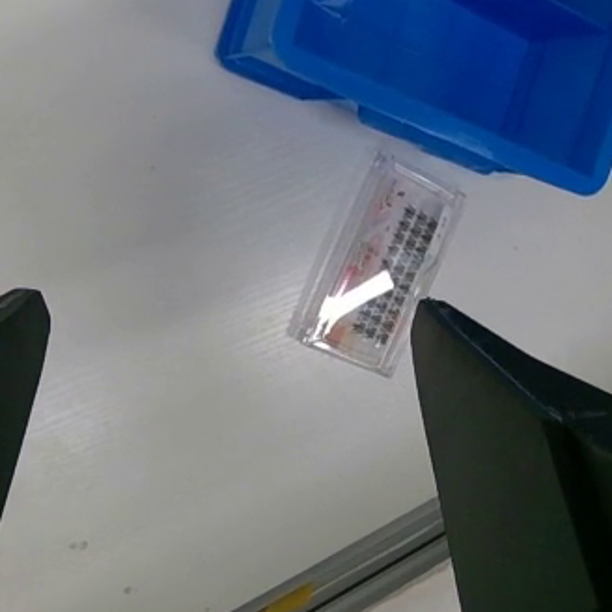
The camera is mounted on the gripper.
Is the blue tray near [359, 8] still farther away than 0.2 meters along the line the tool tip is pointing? Yes.
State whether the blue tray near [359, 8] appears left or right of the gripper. For the blue tray near [359, 8], it's right.
